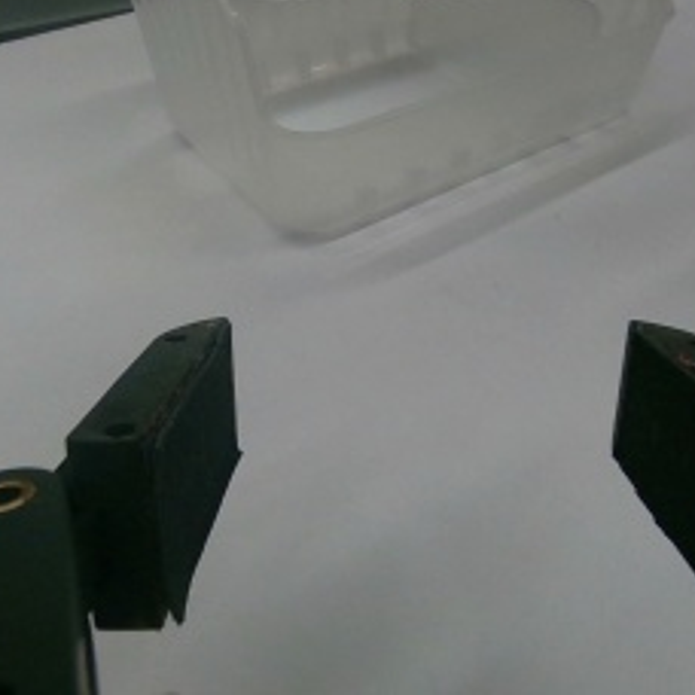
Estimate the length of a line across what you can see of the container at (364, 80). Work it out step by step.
Real span ~ 22.5 cm
Edge pixels: (166, 99), (629, 99)
Apparent span = 629 - 166 = 463 px
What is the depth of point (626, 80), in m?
0.322
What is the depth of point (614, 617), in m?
0.163
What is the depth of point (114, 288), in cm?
24.5
